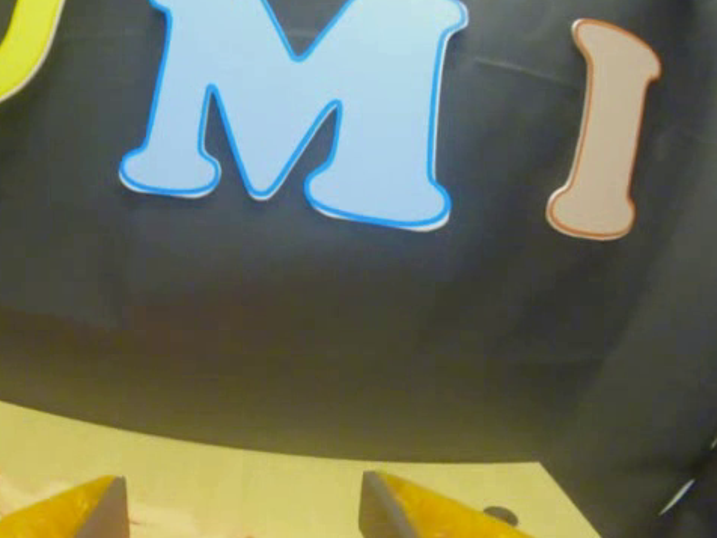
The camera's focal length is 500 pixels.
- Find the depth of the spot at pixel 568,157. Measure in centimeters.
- The camera is 51.4 centimeters from the spot at pixel 568,157.
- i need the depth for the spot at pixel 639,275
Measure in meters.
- Maybe 0.578 meters.
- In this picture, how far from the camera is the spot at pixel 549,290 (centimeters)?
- It's 56.4 centimeters away.
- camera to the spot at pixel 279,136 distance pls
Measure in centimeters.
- 46.7 centimeters from the camera.
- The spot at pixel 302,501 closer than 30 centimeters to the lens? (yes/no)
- no
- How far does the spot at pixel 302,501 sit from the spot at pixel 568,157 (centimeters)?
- About 53.9 centimeters.
